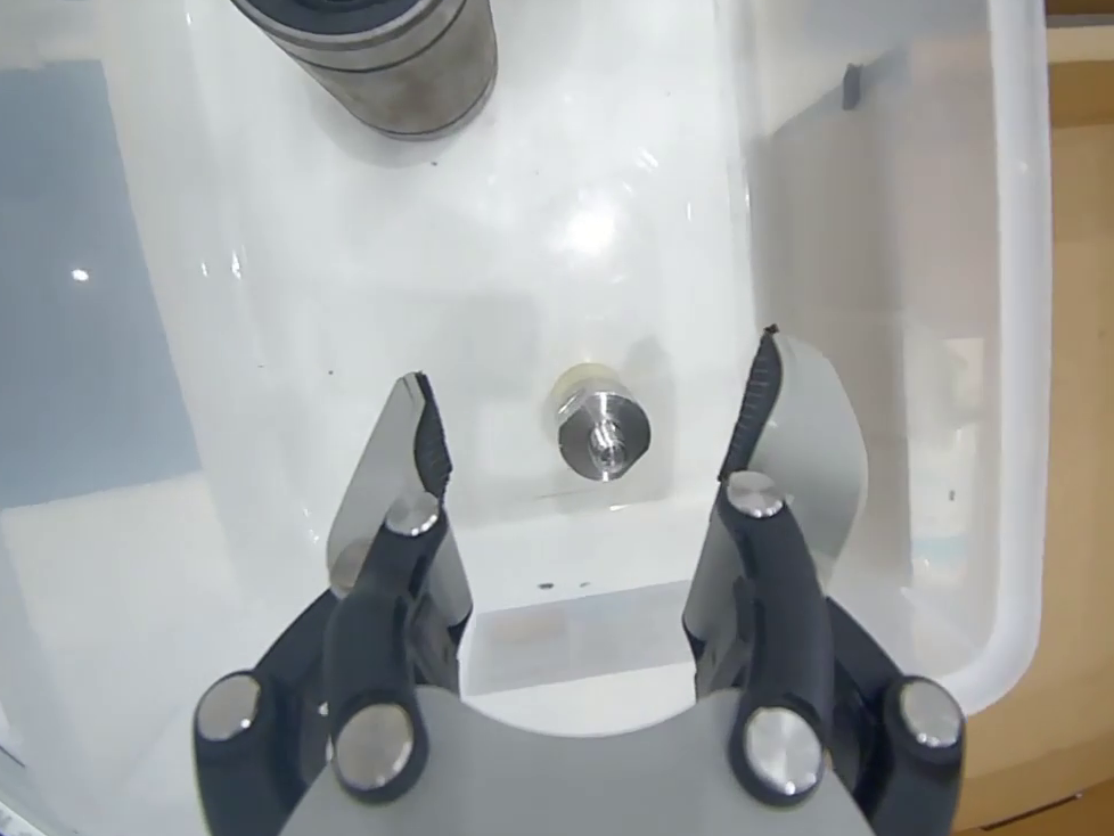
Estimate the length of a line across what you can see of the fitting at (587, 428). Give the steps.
Actual size ≈ 2.5 cm
Endpoints: (560, 450), (631, 395)
Apparent size = √((631 - 560)² + (450 - 395)²) = 90 px
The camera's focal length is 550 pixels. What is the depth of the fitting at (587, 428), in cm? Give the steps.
Depth = focal length · actual size / apparent size = 550 · 2.5 / 90 = 15.3 cm
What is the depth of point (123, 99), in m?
0.158
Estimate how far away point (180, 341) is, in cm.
17.1
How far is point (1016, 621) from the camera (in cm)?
10.4
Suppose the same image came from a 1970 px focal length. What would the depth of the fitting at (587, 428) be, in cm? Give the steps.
Depth = focal length · actual size / apparent size = 1970 · 2.5 / 90 = 54.7 cm
